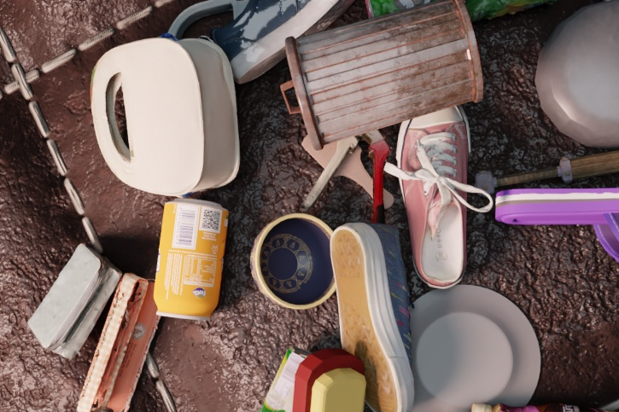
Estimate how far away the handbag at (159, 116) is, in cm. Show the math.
Opposite edges: (166, 37), (166, 196)
Actual size across the view ≈ 19.5 cm
Apparent size = 196 - 37 = 159 px
Focal length ≈ 780 px
Depth = focal length × actual size / apparent size = 780 × 19.5 / 159 = 95.7 cm
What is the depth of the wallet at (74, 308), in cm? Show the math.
Opposite edges: (105, 258), (45, 348)
Actual size across the view ≈ 13.6 cm
Apparent size = √((105 - 45)² + (348 - 258)²) = 108 px
Depth = focal length × actual size / apparent size = 780 × 13.6 / 108 = 98.2 cm
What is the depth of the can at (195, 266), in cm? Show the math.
Opposite edges: (196, 199), (182, 318)
Actual size across the view ≈ 14.8 cm
Apparent size = √((196 - 182)² + (318 - 199)²) = 120 px
Depth = focal length × actual size / apparent size = 780 × 14.8 / 120 = 96.2 cm
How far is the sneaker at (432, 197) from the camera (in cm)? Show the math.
Opposite edges: (406, 121), (457, 283)
Actual size across the view ≈ 19.8 cm
Apparent size = √((457 - 406)² + (283 - 121)²) = 170 px
Depth = focal length × actual size / apparent size = 780 × 19.8 / 170 = 90.8 cm
